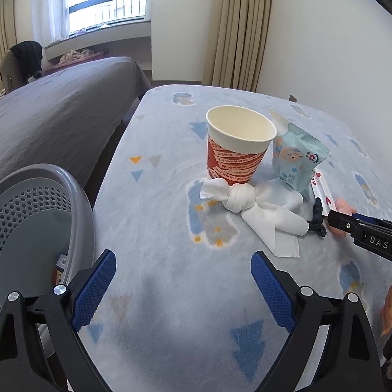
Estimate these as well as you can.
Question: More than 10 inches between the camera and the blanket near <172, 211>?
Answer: No.

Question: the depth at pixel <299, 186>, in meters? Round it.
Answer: Roughly 0.20 meters from the viewpoint.

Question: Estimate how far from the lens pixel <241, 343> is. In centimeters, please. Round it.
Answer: Looks like 11 centimeters.

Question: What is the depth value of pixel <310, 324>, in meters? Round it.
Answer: Estimated at 0.05 meters.

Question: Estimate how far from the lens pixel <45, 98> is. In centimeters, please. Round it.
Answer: Roughly 37 centimeters from the viewpoint.

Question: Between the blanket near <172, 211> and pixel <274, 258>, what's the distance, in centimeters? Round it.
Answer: They're about 11 centimeters apart.

